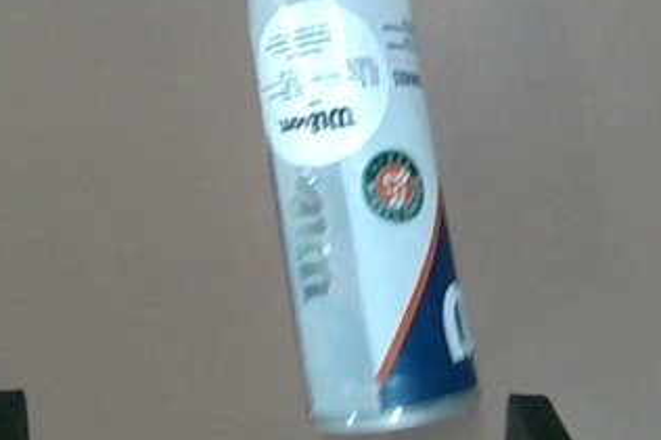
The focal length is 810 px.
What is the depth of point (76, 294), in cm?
42.7
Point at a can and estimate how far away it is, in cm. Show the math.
Position in the image: (379, 298)
Edges: (276, 191), (437, 165)
Apparent span = √((437 - 276)² + (191 - 165)²) = 163 px
True span ≈ 7.0 cm
Distance = focal length · true span / apparent span = 810 · 7.0 / 163 = 34.8 cm
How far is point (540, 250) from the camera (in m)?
0.391
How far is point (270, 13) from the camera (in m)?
0.357
